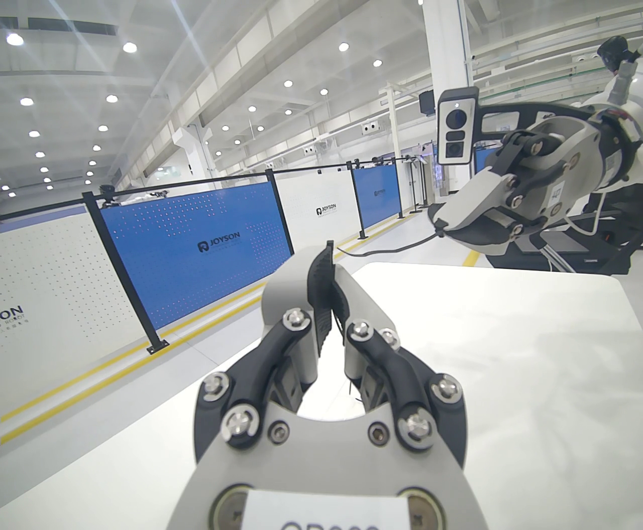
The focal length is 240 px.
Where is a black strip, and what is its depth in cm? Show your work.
Position in the image: (90, 201)
Edges: (82, 194), (159, 350)
Size in pixels = √((159 - 82)² + (350 - 194)²) = 174 px
Real size ≈ 119.7 cm
Depth = focal length × real size / size in pixels = 240 × 119.7 / 174 = 165.1 cm
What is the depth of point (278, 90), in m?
4.698
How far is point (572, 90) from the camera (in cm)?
363.2
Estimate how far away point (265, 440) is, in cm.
6.0
